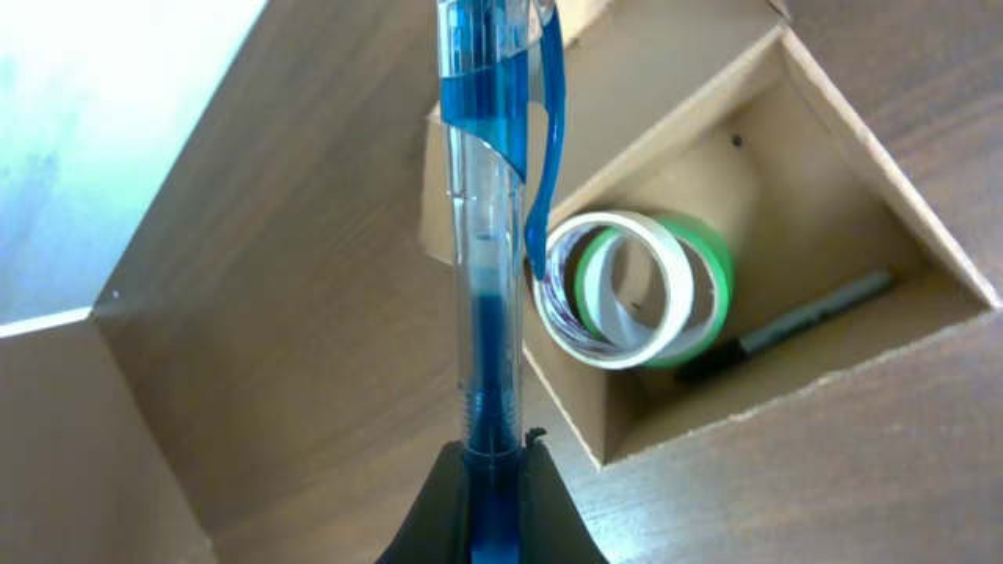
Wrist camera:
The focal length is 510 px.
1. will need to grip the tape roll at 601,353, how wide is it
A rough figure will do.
93 mm
